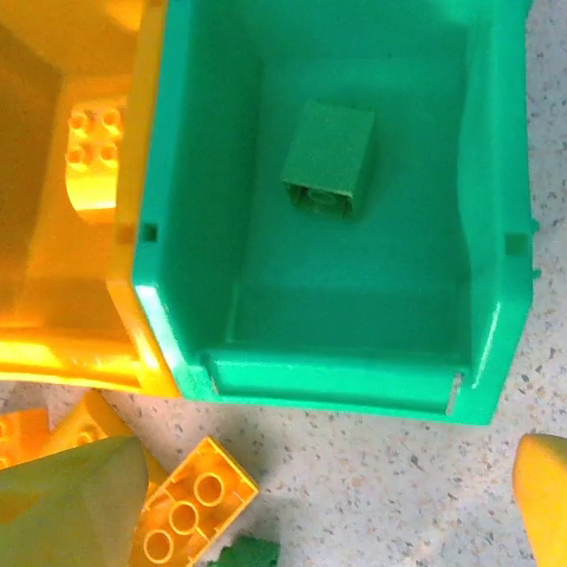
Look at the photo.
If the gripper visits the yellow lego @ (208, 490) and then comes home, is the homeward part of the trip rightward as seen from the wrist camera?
Yes.
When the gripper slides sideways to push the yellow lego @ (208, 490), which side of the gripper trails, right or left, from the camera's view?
Right.
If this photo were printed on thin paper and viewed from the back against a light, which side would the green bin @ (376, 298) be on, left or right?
Left.
